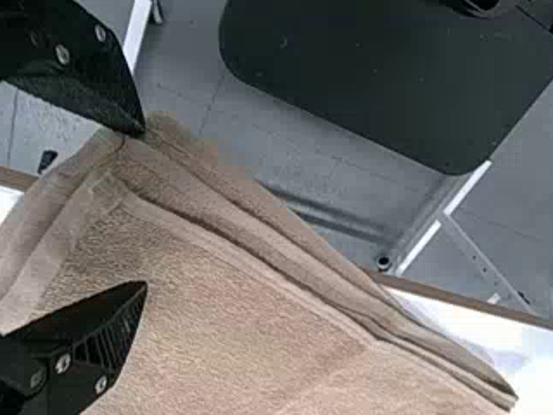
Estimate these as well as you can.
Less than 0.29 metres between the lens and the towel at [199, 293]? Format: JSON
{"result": true}

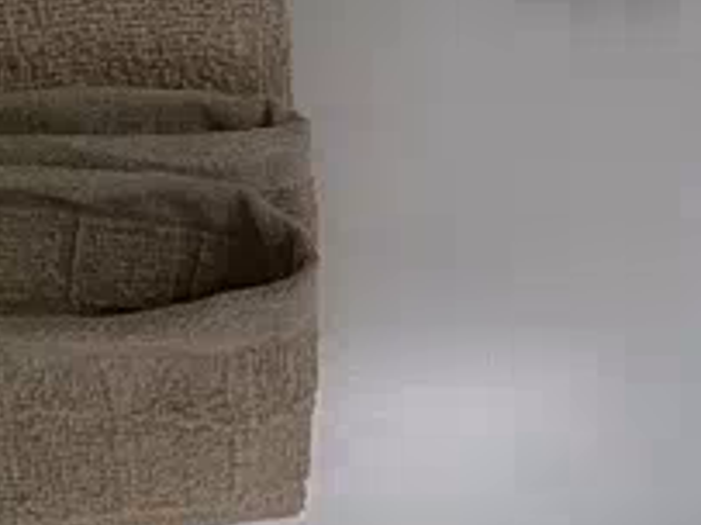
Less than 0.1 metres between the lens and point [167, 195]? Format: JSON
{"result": false}

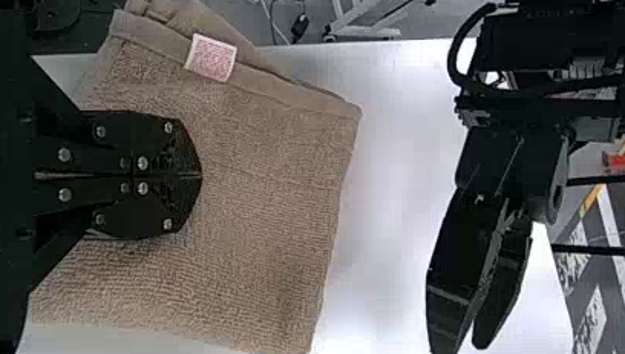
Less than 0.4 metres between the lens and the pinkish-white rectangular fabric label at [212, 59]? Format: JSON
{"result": true}

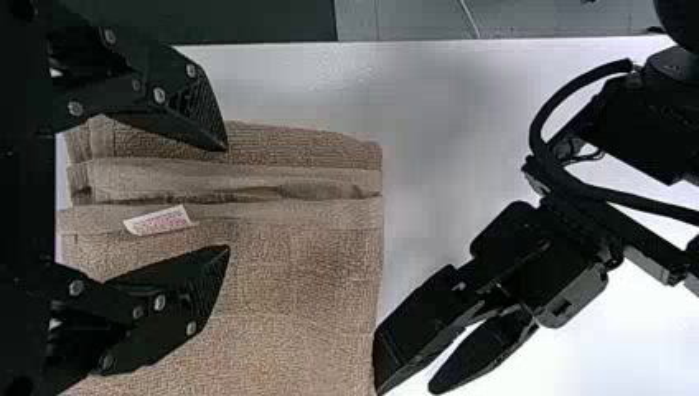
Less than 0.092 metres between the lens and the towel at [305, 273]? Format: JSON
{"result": false}

